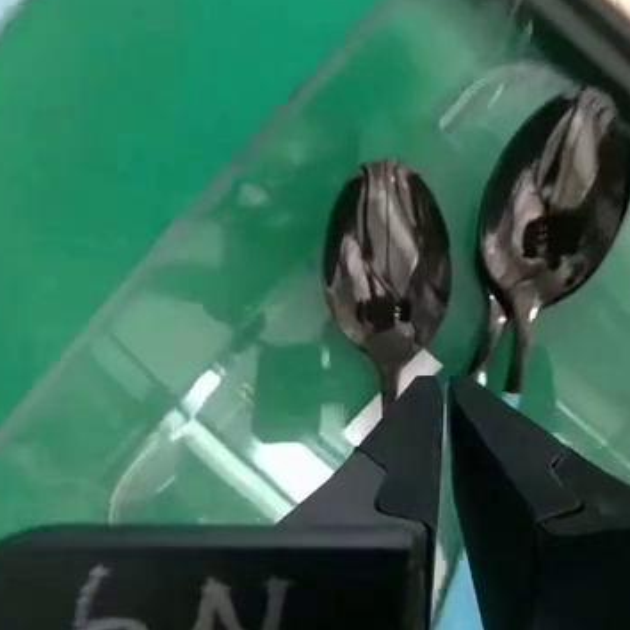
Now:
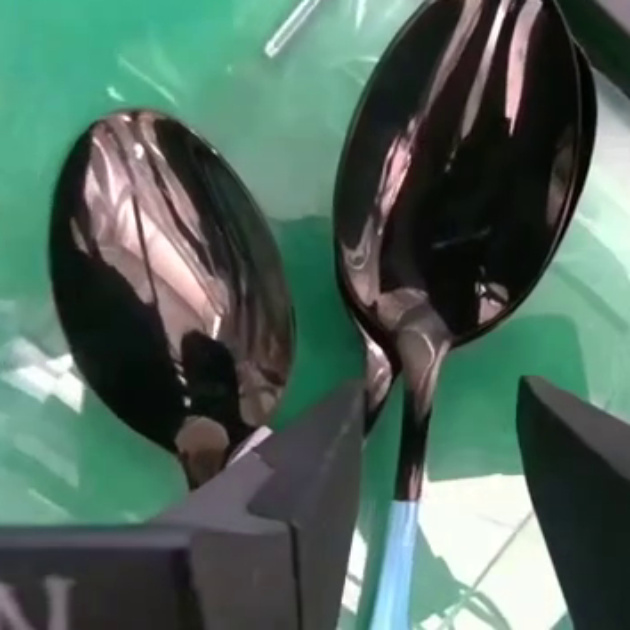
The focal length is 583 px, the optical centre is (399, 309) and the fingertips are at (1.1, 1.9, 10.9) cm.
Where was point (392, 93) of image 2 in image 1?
[517, 157]
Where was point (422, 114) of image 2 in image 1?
[536, 172]
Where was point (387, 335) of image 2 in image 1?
[503, 291]
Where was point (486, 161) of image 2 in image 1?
[573, 199]
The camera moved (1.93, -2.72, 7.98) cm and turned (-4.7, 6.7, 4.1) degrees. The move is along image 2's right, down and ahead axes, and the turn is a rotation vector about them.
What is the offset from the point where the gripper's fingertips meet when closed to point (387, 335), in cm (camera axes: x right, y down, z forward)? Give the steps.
Match in image 1: (503, 291)
Lens distortion: small
With the camera's turn undone = (503, 291) rotated by (4.7, -6.7, -4.1) degrees = (431, 239)
Shift in y = 239 - 335 = -96 px
Pixels from centre = 239 - 309 = -70 px
Depth = (focal length · move down - pixels from centre · move ahead) / shift = (583 · (-2.72) - (-70) · 7.98) / (-96) = (-1585.76 - (-558.6)) / (-96) = -1027.16 / (-96) = 10.7 cm
Right of the camera = (x - centre x) · depth / focal length = (387 - 399) · 10.7 / 583 = -0.2 cm
Down from the camera = (y - centre y) · depth / focal length = (335 - 309) · 10.7 / 583 = 0.5 cm
From the fingertips = (right, down, depth) - fingertips = (-0.2, 0.5, 10.7) - (1.1, 1.9, 10.9) = (-1.3, -1.4, -0.2) cm
Would closing now pinch that exact spot? maybe
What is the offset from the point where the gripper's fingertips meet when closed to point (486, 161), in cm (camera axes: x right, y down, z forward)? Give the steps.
Match in image 1: (573, 199)
Lens distortion: too large to triangulate
Depth ≈ 9.9 cm
Right of the camera = (x - centre x) · depth / focal length = (486 - 399) · 9.9 / 583 = 1.5 cm
Down from the camera = (y - centre y) · depth / focal length = (161 - 309) · 9.9 / 583 = -2.5 cm
From the fingertips = (right, down, depth) - fingertips = (1.5, -2.5, 9.9) - (1.1, 1.9, 10.9) = (0.4, -4.4, -1.0) cm
Would closing now pinch that exact spot? no
